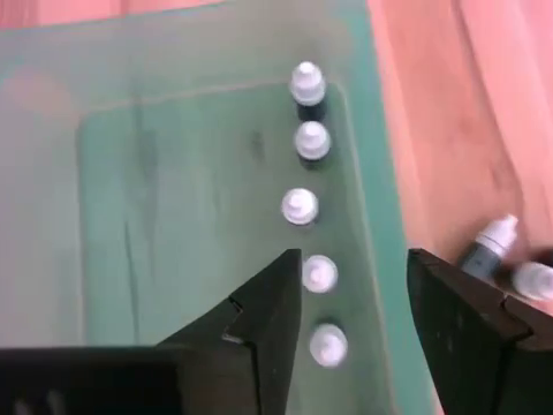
The distance from the camera to the small white-capped bottle seen at (542, 284) is 17.5 centimeters.
Taking depth into account, the cap seen at (311, 134) and the small white-capped bottle seen at (542, 284) are 13.1 centimeters apart.
The cap seen at (311, 134) is approximately 1.7 centimeters in width.
Seen from the camera, the cap seen at (311, 134) lies at a depth of 18.5 centimeters.
